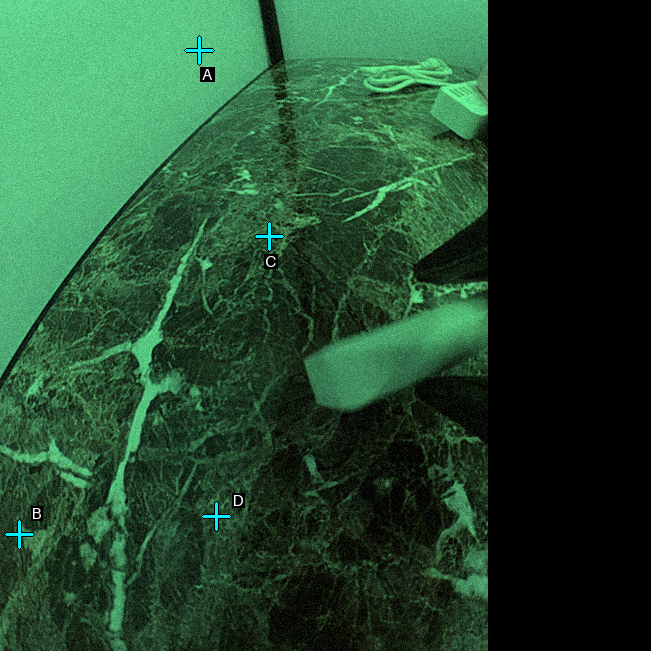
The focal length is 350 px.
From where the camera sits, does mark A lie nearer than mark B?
no
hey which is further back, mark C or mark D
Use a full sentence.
Of the pair mark C and mark D, the one farther out is mark C.
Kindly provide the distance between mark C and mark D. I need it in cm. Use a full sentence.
A straight line from mark C to mark D would be 14.9 cm long.
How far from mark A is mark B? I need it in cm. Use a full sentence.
A string stretched from mark B to mark A would measure 54.5 cm.
